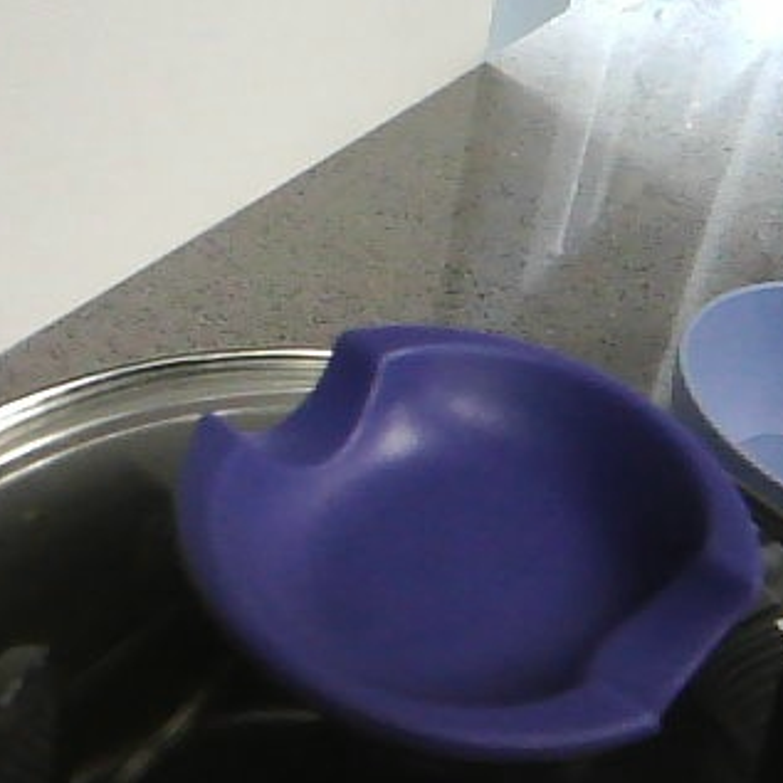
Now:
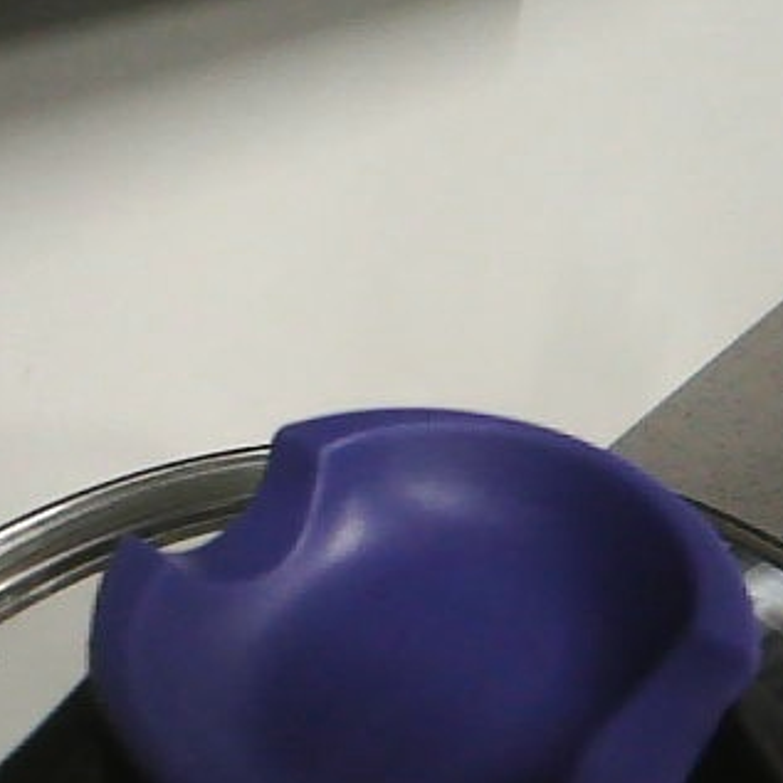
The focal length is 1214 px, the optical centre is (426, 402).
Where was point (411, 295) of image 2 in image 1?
out of view
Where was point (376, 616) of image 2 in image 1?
moved
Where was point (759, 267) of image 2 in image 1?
[376, 64]
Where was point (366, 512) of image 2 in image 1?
moved
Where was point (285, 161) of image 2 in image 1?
out of view
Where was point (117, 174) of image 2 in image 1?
out of view
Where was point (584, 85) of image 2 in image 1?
out of view
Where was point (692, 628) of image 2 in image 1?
on the gripper
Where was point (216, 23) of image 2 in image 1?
out of view
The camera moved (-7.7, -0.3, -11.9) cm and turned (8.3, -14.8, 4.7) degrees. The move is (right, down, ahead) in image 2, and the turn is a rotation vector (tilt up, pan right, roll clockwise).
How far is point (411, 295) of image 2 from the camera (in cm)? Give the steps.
In image 1: out of view, so can't triangulate
Depth ≈ 47.3 cm
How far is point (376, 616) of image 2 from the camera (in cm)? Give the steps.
In image 1: it moved, so can't triangulate
Depth ≈ 11.3 cm
